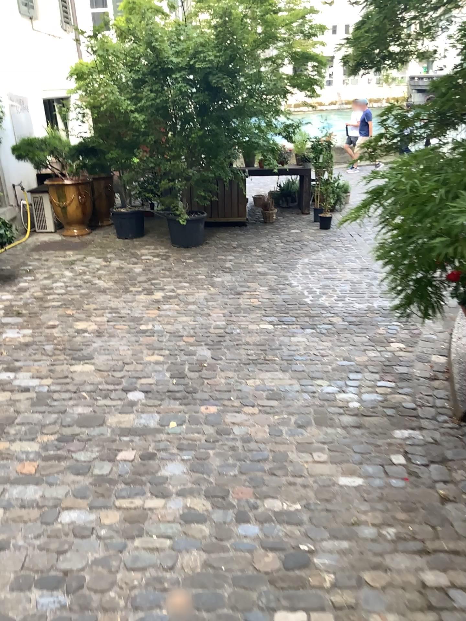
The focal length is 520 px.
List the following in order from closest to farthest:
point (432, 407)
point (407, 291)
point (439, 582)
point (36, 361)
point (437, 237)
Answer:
point (437, 237), point (407, 291), point (439, 582), point (432, 407), point (36, 361)

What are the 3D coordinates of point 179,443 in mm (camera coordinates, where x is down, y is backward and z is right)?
(702, -2580, -262)

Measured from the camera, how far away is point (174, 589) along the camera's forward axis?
1763mm

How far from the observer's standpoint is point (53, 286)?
4.92 m

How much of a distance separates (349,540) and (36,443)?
5.10ft

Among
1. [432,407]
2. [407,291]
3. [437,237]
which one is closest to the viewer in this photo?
[437,237]

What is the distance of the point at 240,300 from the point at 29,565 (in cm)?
297

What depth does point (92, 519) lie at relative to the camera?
82.0 inches

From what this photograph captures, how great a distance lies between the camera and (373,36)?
5.31 ft

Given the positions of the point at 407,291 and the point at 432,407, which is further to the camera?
the point at 432,407

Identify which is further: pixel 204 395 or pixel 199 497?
pixel 204 395

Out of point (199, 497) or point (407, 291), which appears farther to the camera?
point (199, 497)

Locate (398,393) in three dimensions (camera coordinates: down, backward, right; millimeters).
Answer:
(534, -3082, 993)

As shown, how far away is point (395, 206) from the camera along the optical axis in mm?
1378

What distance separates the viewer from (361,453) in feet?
8.29

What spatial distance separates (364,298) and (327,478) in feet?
8.24

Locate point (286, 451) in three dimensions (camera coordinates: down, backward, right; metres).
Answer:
(0.73, -2.54, 0.27)

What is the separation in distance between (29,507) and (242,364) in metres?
1.63

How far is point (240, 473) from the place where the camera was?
2.38 meters

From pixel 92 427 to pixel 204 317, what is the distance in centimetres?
164

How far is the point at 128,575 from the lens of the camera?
1.82 m

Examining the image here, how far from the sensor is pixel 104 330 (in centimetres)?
393

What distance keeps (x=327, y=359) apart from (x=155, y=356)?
1.17 metres
